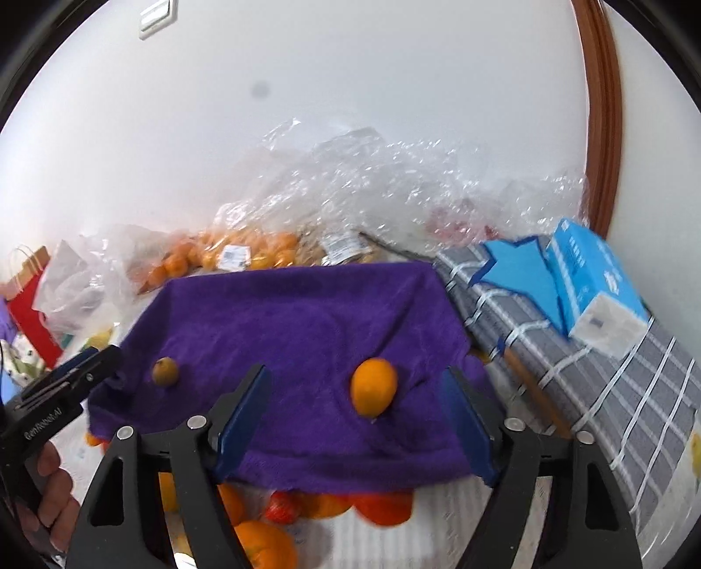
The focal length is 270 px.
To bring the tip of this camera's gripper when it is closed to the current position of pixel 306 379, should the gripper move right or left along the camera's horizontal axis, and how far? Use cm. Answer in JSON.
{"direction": "left", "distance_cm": 4.0}

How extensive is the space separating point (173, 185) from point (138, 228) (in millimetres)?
132

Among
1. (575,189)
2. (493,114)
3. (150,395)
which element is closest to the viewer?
(150,395)

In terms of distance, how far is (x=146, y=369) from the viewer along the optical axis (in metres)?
0.215

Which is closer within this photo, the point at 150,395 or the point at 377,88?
the point at 150,395

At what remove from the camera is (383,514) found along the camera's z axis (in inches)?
4.94

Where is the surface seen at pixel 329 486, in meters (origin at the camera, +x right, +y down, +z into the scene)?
(-0.015, 0.112, 0.131)

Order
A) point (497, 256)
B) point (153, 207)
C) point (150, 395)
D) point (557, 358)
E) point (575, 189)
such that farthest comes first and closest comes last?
point (153, 207) > point (575, 189) > point (497, 256) > point (150, 395) > point (557, 358)

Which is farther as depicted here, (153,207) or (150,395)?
(153,207)

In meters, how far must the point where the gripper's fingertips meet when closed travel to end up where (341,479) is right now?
0.065

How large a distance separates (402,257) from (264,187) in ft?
0.775

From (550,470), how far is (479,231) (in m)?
0.316

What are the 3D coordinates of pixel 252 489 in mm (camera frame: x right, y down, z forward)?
(-69, 130, 139)

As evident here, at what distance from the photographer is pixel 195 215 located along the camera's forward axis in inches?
16.27

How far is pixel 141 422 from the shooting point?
168mm

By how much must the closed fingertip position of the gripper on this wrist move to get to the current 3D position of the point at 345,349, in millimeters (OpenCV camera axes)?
(-9, 8, 99)

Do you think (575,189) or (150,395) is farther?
(575,189)

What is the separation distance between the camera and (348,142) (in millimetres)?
349

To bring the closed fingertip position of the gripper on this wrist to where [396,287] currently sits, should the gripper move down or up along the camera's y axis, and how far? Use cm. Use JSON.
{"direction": "up", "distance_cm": 4.6}

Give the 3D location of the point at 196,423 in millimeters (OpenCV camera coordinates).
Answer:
(-48, 38, 65)

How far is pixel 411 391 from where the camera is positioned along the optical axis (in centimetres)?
18.8

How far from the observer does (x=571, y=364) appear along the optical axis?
14.7 centimetres

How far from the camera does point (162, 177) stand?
37.0 cm

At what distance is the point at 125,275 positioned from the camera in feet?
0.938

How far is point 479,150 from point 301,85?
0.292 meters

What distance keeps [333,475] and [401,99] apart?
443 mm

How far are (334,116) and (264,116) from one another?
10.9 centimetres
